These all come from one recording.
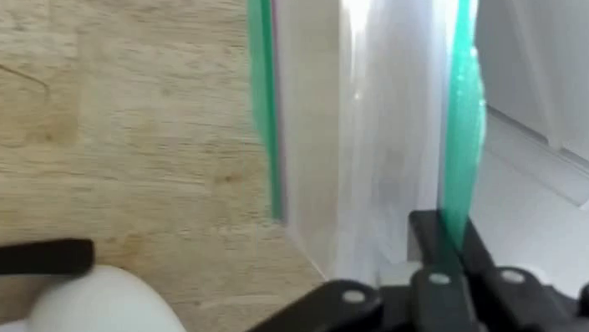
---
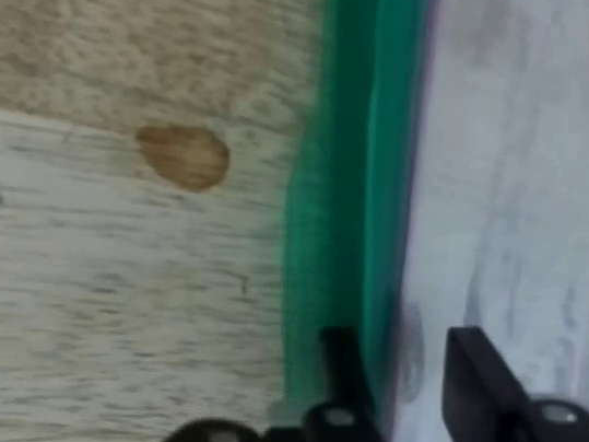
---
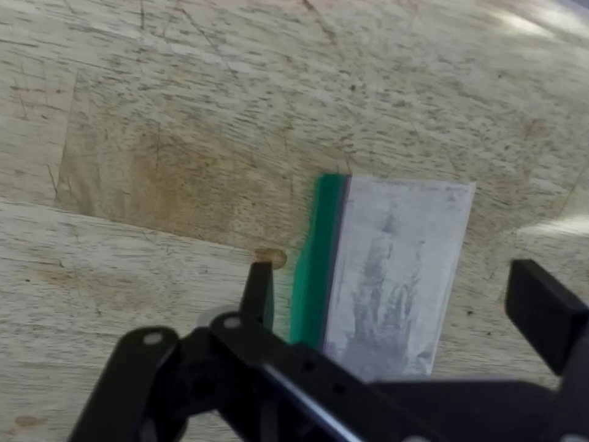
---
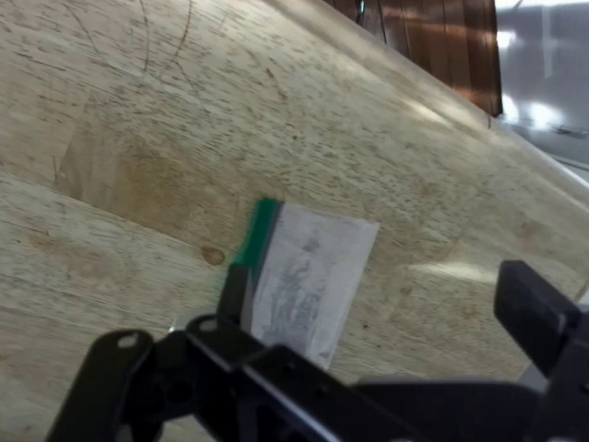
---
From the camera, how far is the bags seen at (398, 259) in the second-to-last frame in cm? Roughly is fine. Approx. 26 centimetres
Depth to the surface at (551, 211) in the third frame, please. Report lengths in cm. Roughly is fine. Approx. 27 centimetres
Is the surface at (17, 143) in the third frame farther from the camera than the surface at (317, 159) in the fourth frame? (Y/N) N
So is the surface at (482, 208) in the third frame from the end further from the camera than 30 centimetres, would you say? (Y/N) N
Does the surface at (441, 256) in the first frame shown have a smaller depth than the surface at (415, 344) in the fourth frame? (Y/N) Y
